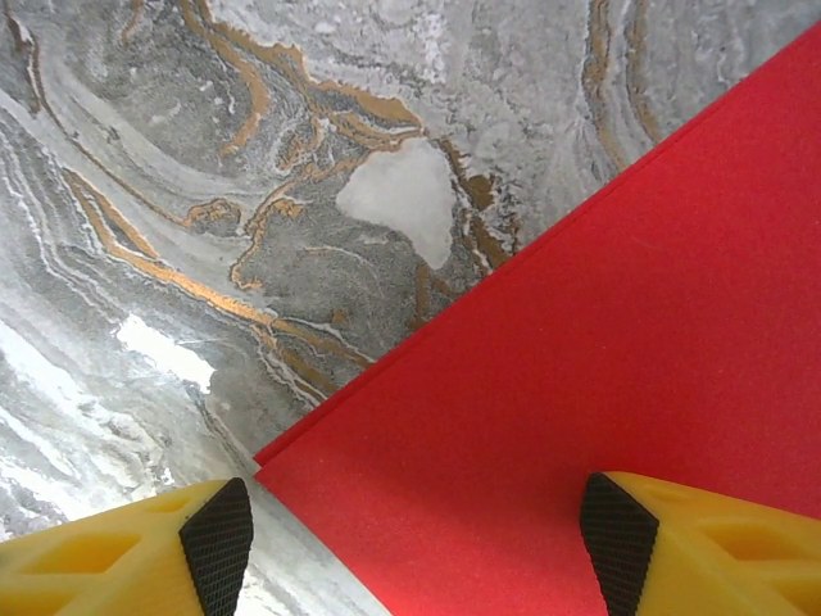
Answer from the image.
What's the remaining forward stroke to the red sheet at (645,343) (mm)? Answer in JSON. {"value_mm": 6}
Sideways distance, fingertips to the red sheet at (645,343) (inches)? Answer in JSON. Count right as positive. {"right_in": 1.6}
